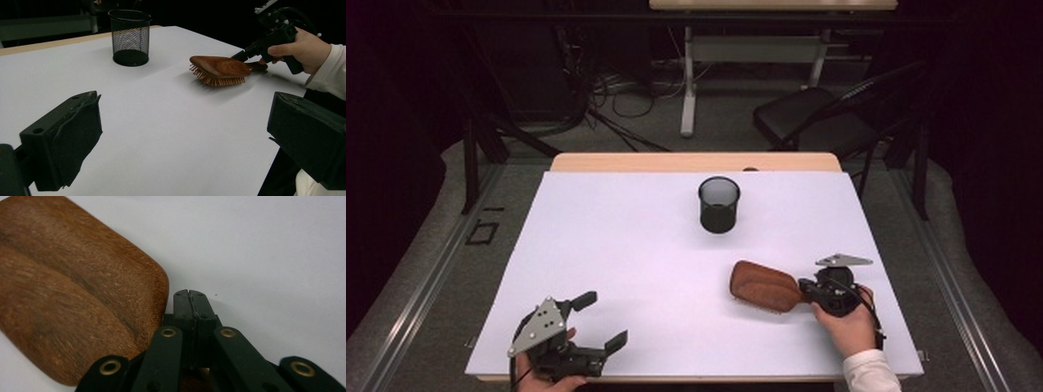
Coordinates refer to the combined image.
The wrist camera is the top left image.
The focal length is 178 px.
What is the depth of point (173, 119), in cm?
27.1
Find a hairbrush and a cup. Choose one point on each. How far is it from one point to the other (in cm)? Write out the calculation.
Hairbrush: at (220, 67), depth ≈ 33.6 cm
Cup: at (130, 37), depth ≈ 35.4 cm
Offset in the image plane ≈ 18.7 cm
Depth offset = 35.4 - 33.6 = 1.8 cm
Distance = √(offset in the image plane² + depth offset²) = √(18.7² + 1.8²) = 18.8 cm
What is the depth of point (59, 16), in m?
1.55
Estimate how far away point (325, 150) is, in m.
0.07
